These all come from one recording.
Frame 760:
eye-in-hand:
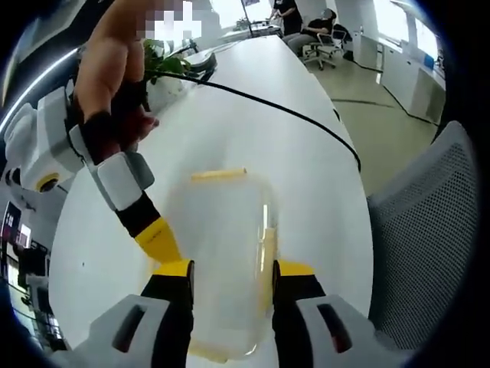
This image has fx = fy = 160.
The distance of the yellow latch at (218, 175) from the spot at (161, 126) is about 0.31 m.
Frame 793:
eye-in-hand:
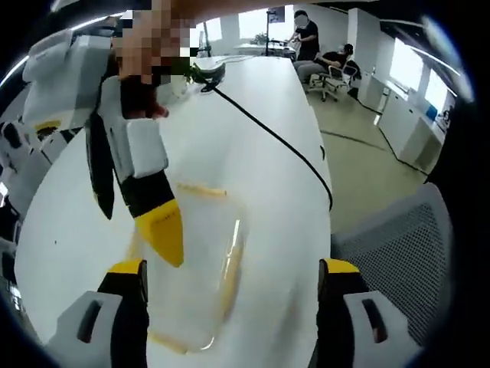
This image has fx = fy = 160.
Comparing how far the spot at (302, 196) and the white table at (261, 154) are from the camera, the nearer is the spot at (302, 196).
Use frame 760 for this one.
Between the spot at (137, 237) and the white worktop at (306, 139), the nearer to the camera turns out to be the spot at (137, 237).
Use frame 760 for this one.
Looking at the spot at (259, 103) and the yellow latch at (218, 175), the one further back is the spot at (259, 103).
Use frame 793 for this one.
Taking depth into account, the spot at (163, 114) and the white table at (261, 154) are 0.22 m apart.
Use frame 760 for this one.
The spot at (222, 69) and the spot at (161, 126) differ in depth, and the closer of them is the spot at (161, 126).
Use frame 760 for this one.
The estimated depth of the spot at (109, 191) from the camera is 0.07 m.
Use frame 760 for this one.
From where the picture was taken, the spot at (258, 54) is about 0.62 m away.
